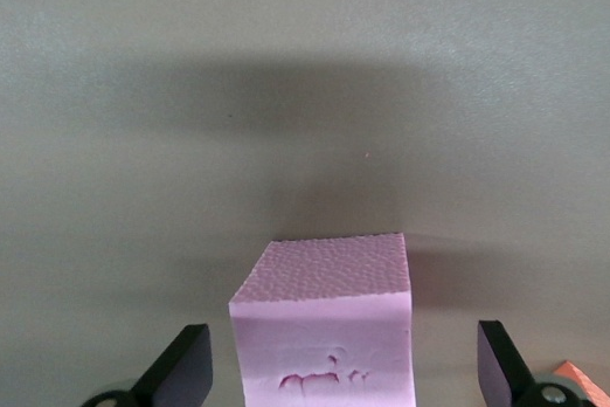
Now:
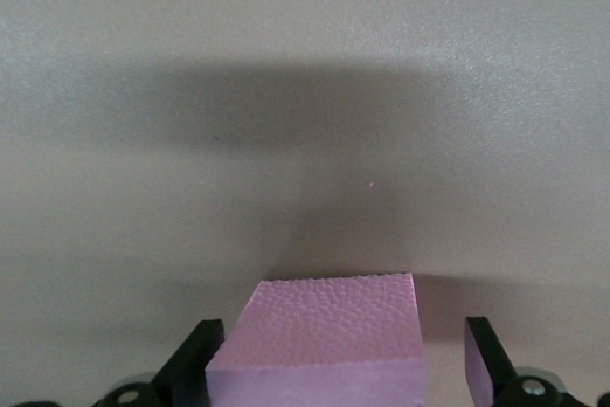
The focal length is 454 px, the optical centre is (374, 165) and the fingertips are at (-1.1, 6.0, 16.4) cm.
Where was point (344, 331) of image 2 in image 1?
[344, 275]
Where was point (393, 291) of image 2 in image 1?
[386, 246]
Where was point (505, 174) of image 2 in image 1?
[484, 145]
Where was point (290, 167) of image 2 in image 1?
[294, 143]
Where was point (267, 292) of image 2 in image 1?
[276, 250]
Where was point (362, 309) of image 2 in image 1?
[359, 260]
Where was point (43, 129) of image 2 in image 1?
[78, 109]
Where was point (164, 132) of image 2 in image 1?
[183, 111]
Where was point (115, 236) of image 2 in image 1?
[135, 210]
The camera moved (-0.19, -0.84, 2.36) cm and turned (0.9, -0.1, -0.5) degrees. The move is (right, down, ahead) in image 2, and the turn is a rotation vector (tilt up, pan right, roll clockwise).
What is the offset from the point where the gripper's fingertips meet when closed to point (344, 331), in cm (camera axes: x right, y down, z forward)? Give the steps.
In image 1: (344, 275)
Lens distortion: small
Corrected for the turn = (344, 275) rotated by (-0.9, 0.1, 0.5) degrees = (344, 282)
Shift in y = 282 - 331 = -49 px
Pixels from centre = 282 - 165 = 117 px
Depth = (focal length * move down - pixels from centre * move ahead) / shift = (454 * (-0.84) - 117 * 2.36) / (-49) = (-381.36 - 276.12) / (-49) = -657.48 / (-49) = 13.4 cm
Right of the camera = (x - centre x) * depth / focal length = (344 - 374) * 13.4 / 454 = -0.9 cm
Down from the camera = (y - centre y) * depth / focal length = (331 - 165) * 13.4 / 454 = 4.9 cm
Offset = (right, down, depth) - fingertips = (-0.9, 4.9, 13.4) - (-1.1, 6.0, 16.4) = (0.2, -1.1, -3.0) cm
Would closing now pinch that exact spot? maybe
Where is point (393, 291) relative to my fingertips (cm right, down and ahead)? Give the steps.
In image 1: (386, 246)
Lens distortion: small
Corrected for the turn = (386, 246) rotated by (-0.9, 0.1, 0.5) degrees = (386, 253)
Shift in y = 253 - 291 = -38 px
Pixels from centre = 253 - 165 = 88 px
Depth = (focal length * move down - pixels from centre * move ahead) / shift = (454 * (-0.84) - 88 * 2.36) / (-38) = (-381.36 - 207.68) / (-38) = -589.04 / (-38) = 15.5 cm
Right of the camera = (x - centre x) * depth / focal length = (393 - 374) * 15.5 / 454 = 0.6 cm
Down from the camera = (y - centre y) * depth / focal length = (291 - 165) * 15.5 / 454 = 4.3 cm
Offset = (right, down, depth) - fingertips = (0.6, 4.3, 15.5) - (-1.1, 6.0, 16.4) = (1.7, -1.7, -0.9) cm
Would closing now pinch that exact spot? maybe
